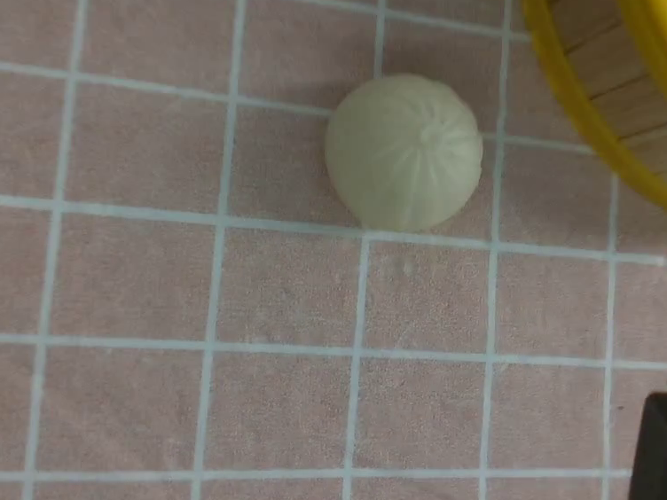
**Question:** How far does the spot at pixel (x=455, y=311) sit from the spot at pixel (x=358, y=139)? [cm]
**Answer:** 7.1 cm

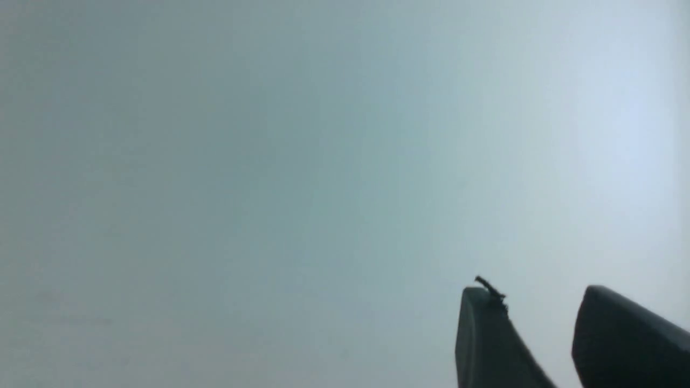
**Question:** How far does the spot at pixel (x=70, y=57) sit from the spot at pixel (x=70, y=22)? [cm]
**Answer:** 2.4 cm

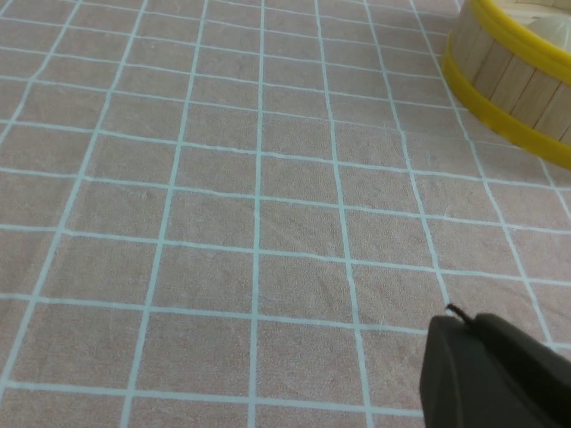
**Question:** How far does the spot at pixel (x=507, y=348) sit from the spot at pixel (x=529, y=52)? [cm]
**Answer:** 30.1 cm

